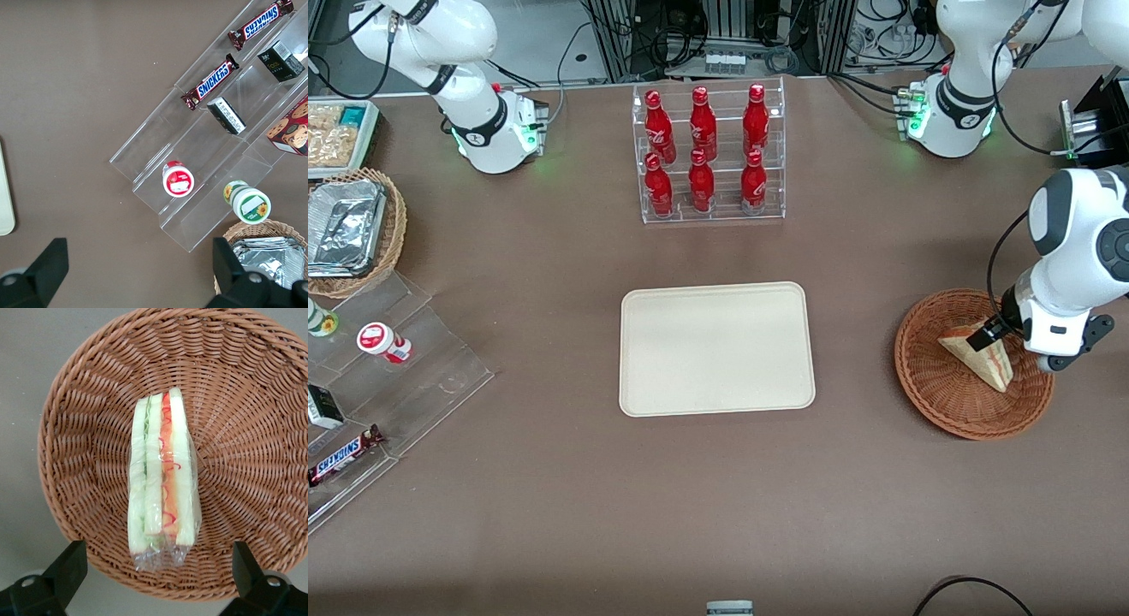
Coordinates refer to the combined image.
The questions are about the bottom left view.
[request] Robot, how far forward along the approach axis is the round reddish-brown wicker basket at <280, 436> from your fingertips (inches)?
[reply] Around 4 inches forward.
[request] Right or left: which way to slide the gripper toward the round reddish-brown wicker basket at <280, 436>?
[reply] Should be right.
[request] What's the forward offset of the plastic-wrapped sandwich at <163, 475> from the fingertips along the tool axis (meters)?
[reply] Close to 0.04 meters.
